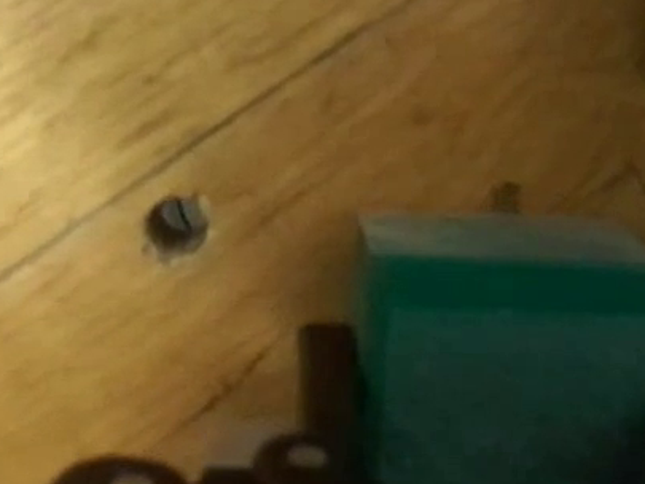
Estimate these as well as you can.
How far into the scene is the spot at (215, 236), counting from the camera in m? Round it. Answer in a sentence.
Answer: From the look of it, the spot at (215, 236) is 0.17 metres from the camera.
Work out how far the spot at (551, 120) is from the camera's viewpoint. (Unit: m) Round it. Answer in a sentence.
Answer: From the viewpoint of this photo, the spot at (551, 120) is 0.17 metres away.
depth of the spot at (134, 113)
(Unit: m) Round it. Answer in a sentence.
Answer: From the viewpoint of this photo, the spot at (134, 113) is 0.17 metres away.
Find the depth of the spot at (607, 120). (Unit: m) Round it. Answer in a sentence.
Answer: The distance from the camera to the spot at (607, 120) is 0.17 metres.
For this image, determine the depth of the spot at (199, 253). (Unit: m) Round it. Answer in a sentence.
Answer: The estimated depth of the spot at (199, 253) from the camera is 0.17 metres.
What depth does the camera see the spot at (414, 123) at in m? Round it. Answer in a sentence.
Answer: The z-distance from the camera to the spot at (414, 123) is 0.17 metres.
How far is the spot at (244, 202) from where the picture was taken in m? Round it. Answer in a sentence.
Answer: From the lens, the spot at (244, 202) is about 0.17 metres away.
